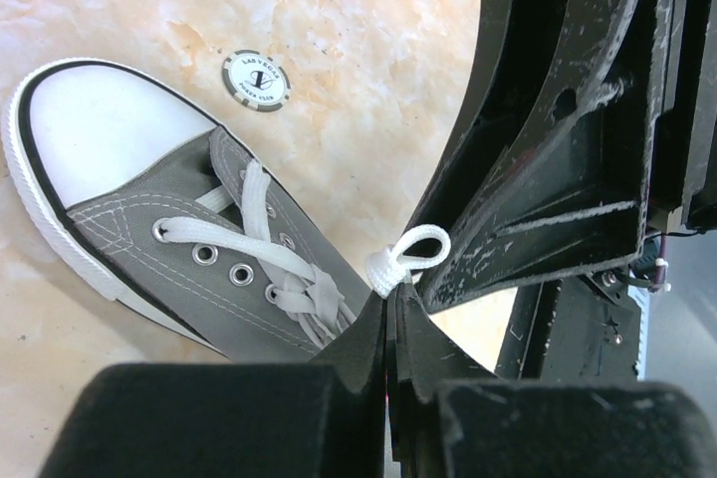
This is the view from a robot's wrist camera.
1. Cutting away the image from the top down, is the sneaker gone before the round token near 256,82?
No
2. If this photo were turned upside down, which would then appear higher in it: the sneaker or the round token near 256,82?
The sneaker
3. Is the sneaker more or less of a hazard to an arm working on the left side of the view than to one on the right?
More
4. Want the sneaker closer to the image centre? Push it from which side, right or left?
Left
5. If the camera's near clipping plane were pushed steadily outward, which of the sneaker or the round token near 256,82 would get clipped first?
The sneaker
